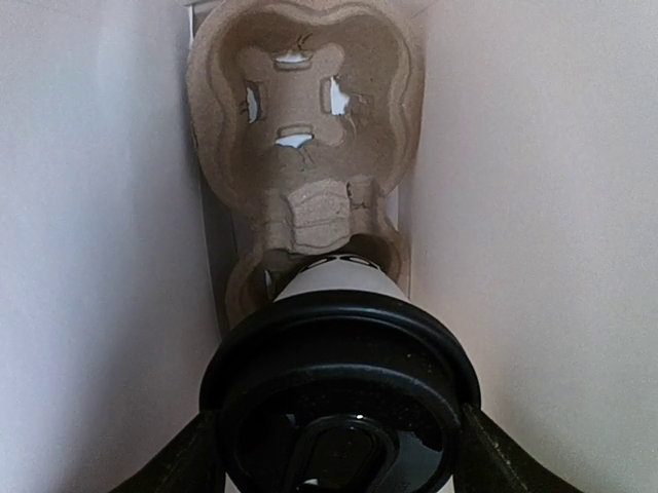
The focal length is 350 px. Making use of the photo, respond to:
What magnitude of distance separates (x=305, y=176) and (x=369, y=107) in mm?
51

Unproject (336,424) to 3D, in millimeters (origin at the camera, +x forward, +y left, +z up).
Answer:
(79, -1, -45)

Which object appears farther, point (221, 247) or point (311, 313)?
point (221, 247)

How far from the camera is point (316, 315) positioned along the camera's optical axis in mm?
84

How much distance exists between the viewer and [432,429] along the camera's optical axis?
0.075m

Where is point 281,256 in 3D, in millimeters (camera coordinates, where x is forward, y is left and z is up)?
(201, 31, -7)

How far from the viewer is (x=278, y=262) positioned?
0.203 m

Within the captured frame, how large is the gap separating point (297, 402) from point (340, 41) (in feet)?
0.549

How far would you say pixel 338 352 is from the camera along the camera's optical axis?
0.075 meters

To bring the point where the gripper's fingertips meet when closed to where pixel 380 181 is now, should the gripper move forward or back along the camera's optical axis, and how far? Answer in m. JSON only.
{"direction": "forward", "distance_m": 0.100}

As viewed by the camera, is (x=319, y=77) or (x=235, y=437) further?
(x=319, y=77)

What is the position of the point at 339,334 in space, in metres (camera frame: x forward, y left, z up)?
(0.081, -0.001, -0.022)

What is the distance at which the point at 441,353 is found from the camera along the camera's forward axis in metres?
0.085

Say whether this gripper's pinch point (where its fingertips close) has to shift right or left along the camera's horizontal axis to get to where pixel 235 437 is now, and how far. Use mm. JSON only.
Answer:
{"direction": "left", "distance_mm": 26}

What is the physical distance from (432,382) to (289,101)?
157 mm

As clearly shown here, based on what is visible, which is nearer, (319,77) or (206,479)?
(206,479)

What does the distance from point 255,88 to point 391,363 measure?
0.157m

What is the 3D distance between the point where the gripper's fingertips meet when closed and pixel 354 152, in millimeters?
142

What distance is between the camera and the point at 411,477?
0.078 meters

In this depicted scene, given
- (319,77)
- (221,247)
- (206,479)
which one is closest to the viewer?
(206,479)

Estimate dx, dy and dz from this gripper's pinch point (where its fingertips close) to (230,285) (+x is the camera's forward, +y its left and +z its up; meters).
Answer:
(0.112, 0.064, 0.030)

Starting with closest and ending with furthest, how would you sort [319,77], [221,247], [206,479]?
[206,479] → [319,77] → [221,247]

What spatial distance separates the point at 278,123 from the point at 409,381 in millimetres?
153

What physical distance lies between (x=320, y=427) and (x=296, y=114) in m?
0.155

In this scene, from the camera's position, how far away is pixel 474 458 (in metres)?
0.069

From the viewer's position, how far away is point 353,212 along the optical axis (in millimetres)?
194

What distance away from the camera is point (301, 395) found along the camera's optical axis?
74 millimetres
